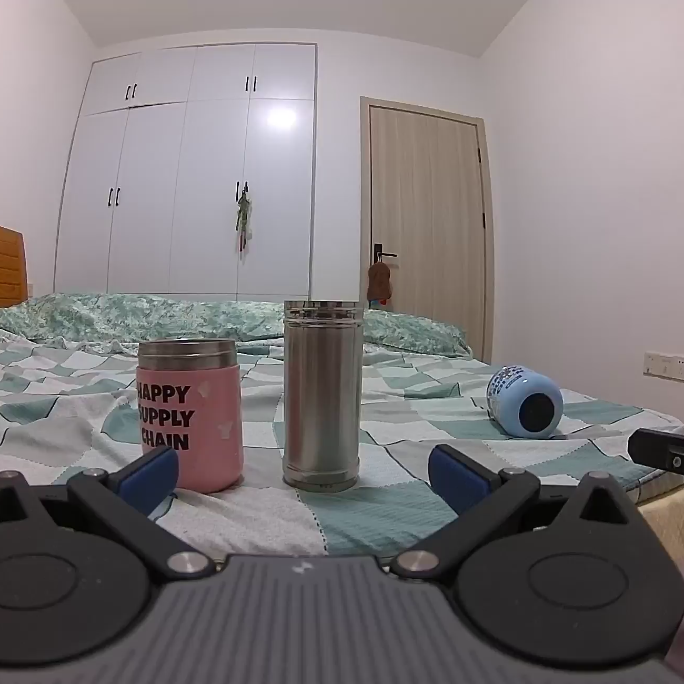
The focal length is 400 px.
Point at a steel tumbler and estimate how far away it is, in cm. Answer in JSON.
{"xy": [322, 369], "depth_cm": 28.8}
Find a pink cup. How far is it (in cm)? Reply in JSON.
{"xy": [188, 381], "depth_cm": 26.4}
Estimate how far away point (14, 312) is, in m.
1.160
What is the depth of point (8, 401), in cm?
45.7
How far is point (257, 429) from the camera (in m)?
0.456
